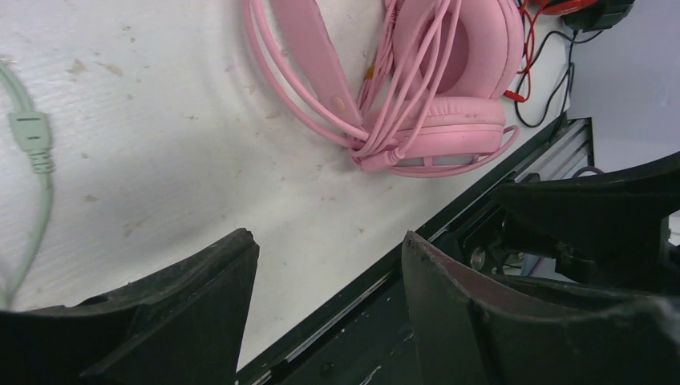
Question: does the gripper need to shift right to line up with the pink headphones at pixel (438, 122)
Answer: Yes

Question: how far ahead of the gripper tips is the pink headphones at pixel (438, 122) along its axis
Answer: Around 97 millimeters

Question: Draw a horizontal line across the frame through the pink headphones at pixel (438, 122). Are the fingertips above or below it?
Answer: Below

